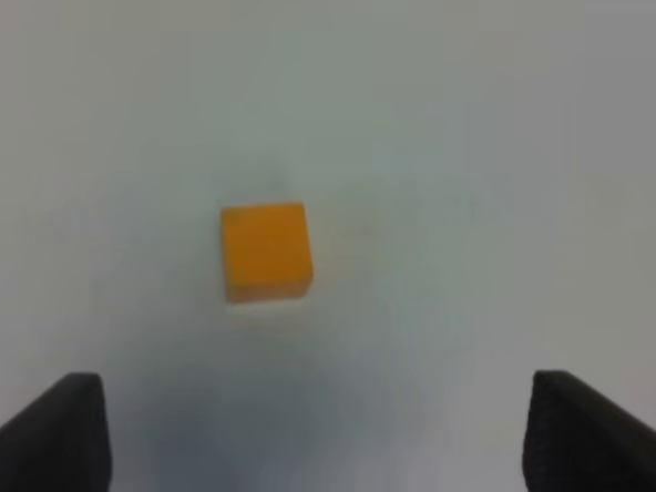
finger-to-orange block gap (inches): 7.4
